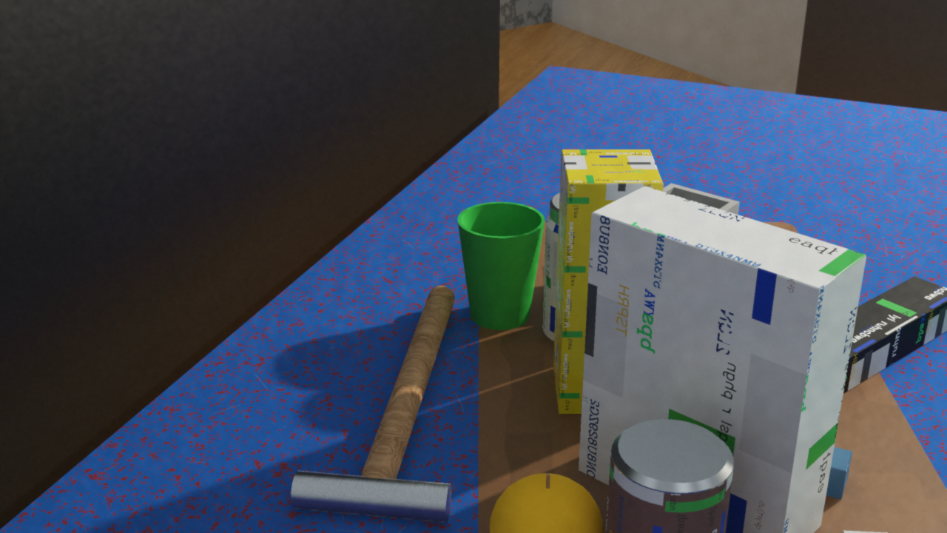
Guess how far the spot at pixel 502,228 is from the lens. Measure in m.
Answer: 1.081
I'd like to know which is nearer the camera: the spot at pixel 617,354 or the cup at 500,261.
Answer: spot at pixel 617,354
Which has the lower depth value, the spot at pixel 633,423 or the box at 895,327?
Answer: spot at pixel 633,423
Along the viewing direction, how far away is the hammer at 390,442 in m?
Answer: 0.861
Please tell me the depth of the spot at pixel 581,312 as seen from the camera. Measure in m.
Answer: 0.896
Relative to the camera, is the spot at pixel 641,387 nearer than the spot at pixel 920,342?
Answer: Yes
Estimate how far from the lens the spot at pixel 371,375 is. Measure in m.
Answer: 0.991
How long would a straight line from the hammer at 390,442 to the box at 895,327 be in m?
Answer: 0.449
